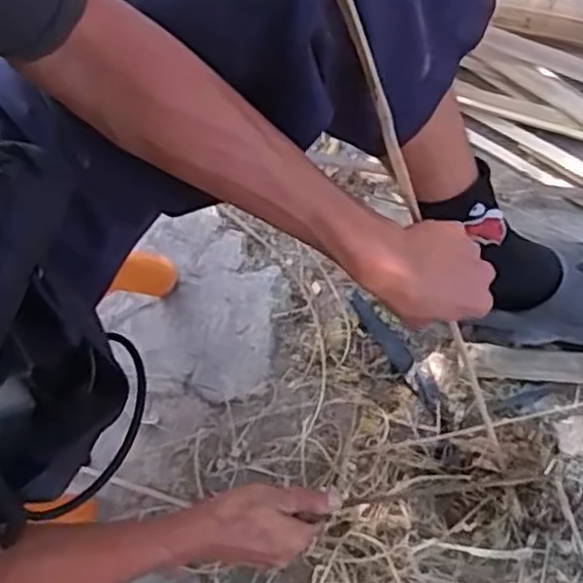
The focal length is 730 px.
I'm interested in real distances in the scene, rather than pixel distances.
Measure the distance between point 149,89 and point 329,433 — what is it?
52.6 cm

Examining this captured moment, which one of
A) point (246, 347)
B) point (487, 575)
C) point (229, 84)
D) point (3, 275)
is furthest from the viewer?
point (246, 347)

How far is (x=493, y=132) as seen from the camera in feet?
3.07

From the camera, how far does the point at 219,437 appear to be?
0.88 metres

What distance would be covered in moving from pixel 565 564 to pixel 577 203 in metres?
0.44

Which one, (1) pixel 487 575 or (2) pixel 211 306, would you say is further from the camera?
(2) pixel 211 306

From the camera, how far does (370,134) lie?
630mm

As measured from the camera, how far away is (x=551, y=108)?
93.2 cm

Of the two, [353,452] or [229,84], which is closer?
[229,84]

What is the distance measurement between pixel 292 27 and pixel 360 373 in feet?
1.69

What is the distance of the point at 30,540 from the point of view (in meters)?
0.52

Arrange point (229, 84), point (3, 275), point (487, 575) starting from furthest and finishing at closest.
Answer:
point (487, 575)
point (229, 84)
point (3, 275)

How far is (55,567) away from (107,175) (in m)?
0.28

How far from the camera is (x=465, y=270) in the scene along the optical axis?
57.0 cm

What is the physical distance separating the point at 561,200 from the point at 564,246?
83mm

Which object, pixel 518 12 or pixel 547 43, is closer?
pixel 518 12

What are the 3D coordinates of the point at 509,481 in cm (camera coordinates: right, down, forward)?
(23.5, 20.3, 77.4)

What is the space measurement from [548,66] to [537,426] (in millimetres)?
468

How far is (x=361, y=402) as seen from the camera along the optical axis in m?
0.87

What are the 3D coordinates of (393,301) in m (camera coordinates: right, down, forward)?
(0.077, 0.007, 0.540)

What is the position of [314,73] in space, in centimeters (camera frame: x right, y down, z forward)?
(1.5, -14.1, 46.7)

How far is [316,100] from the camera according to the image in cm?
48.0

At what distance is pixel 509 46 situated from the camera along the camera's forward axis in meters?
0.93
